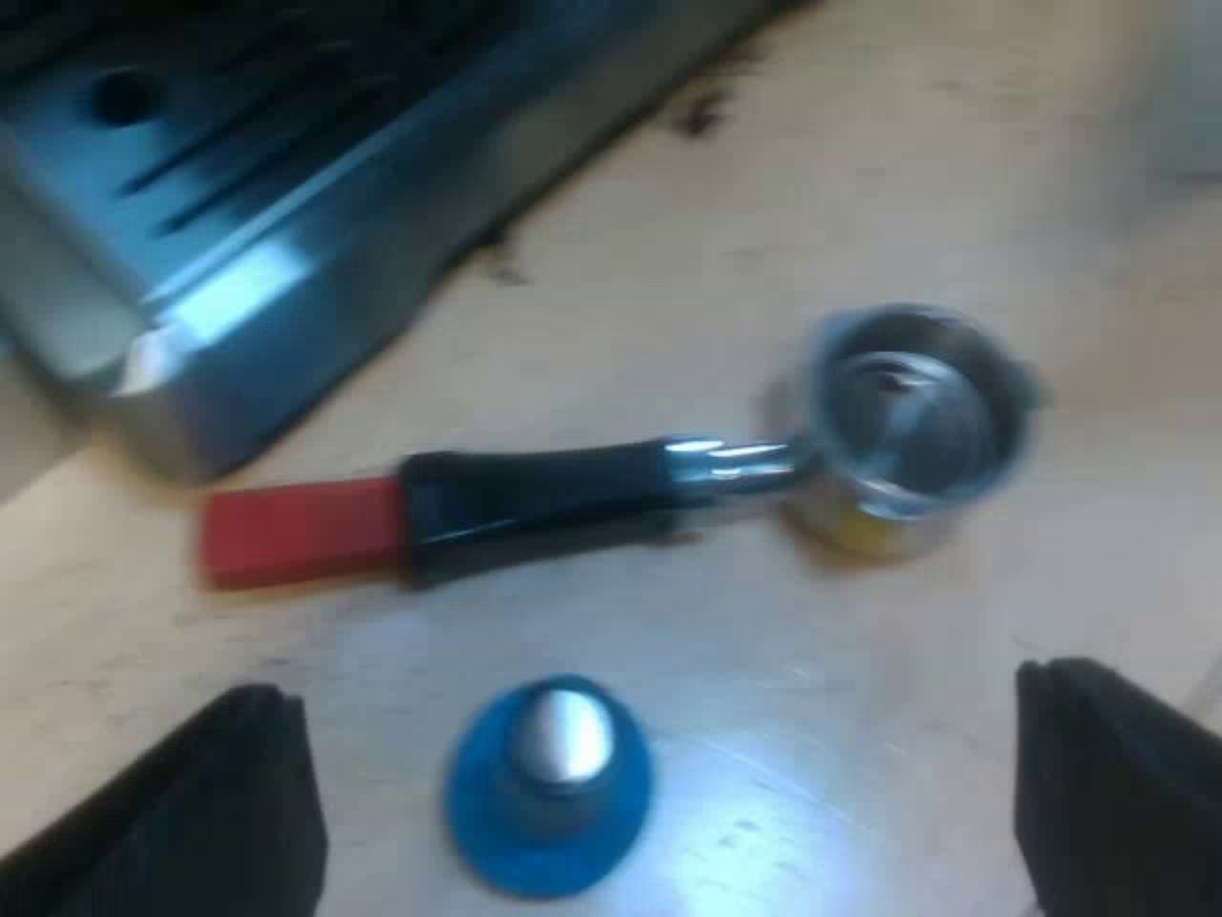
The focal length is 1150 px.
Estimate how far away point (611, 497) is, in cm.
29.3
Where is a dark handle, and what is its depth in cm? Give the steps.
Position in the image: (482, 511)
Opposite edges: (407, 522), (668, 471)
Apparent size = sqrt((668 - 407)^2 + (522 - 471)^2) = 266 px
True size: about 6.7 cm
Distance = focal length * true size / apparent size = 1150 * 6.7 / 266 = 29.0 cm
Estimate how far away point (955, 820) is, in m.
0.291
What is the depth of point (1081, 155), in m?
0.376
